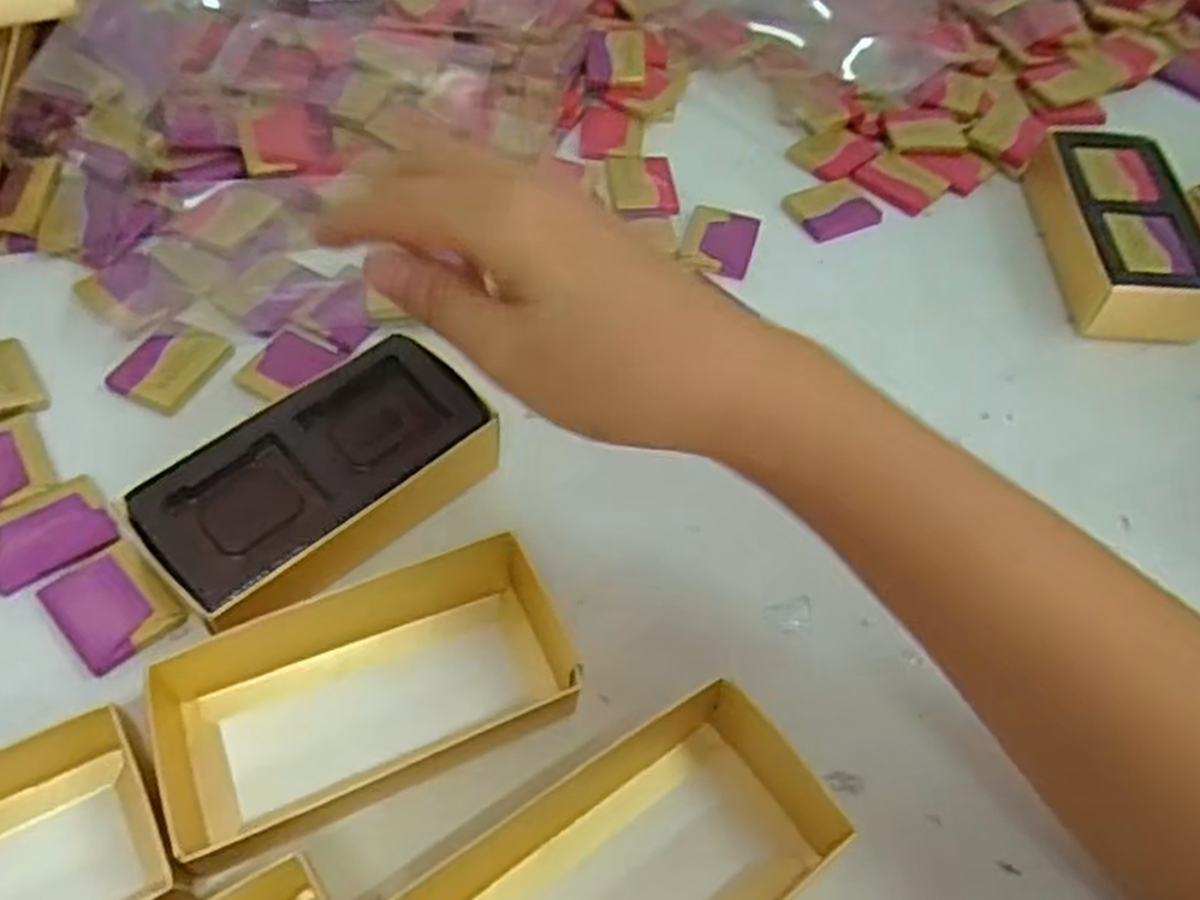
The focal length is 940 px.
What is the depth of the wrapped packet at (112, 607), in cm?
30.8
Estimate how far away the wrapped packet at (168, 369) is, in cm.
37.1
